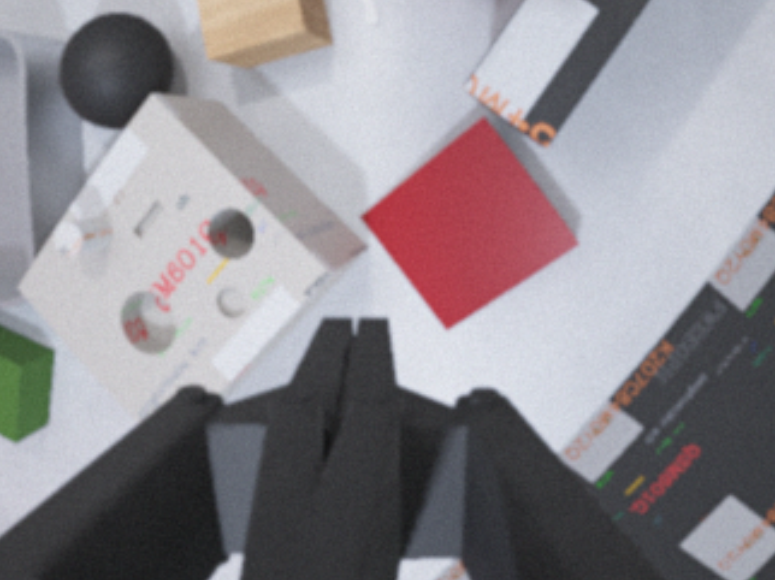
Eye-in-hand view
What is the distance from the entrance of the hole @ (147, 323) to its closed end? 0.021 meters
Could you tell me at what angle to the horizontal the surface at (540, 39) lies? 0°
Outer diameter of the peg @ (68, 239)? 0.016 meters
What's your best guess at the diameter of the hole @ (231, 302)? 0.016 meters
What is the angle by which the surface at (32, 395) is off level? 90°
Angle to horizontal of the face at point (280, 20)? 1°
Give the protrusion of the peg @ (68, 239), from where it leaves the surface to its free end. 0.027 meters
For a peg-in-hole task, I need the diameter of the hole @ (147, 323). 0.033 meters
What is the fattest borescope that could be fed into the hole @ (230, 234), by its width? 0.024 meters
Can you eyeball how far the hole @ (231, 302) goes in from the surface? 0.006 meters
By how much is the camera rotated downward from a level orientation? 74°
